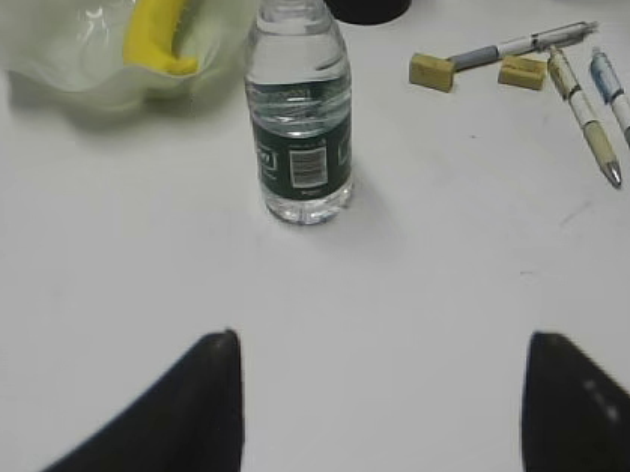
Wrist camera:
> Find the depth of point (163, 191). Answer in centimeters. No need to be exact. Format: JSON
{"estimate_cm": 49}
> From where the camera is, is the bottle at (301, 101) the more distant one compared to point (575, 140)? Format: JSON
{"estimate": false}
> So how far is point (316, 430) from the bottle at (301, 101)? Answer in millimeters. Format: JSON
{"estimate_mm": 166}
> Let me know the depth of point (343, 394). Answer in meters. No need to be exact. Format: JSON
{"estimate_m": 0.39}
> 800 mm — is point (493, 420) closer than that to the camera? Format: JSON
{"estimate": true}
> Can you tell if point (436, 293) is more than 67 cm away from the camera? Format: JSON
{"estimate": false}
